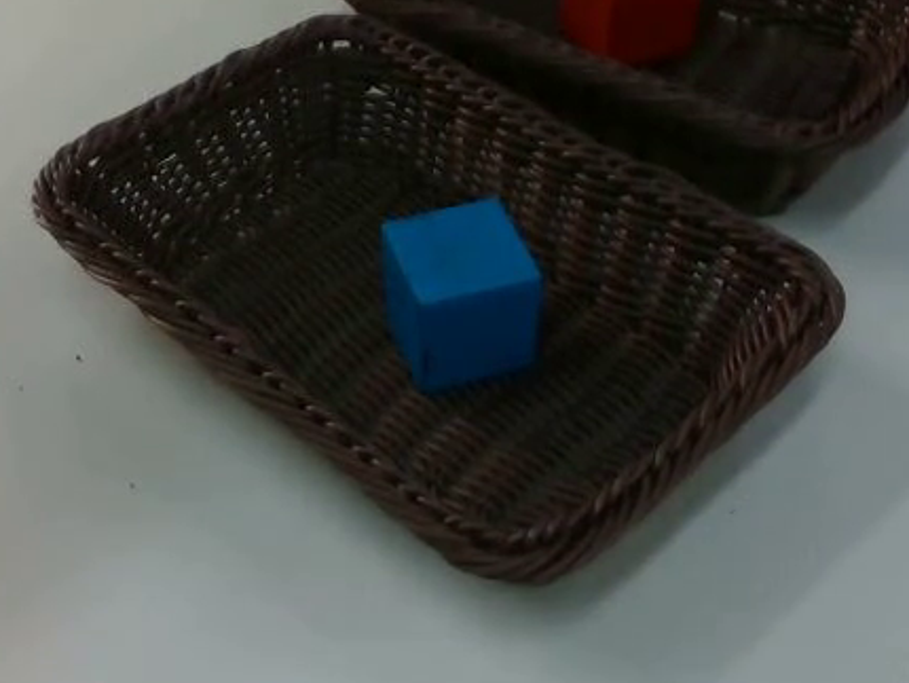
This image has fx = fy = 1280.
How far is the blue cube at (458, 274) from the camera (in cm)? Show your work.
Real span ≈ 6.8 cm
Endpoints: (444, 211), (483, 380)
Span in pixels = √((483 - 444)² + (380 - 211)²) = 173 px
Distance from the camera = focal length × real span / span in pixels = 1280 × 6.8 / 173 = 50.3 cm
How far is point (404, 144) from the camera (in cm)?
59.9
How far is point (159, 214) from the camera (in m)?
0.57
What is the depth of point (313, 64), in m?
0.60
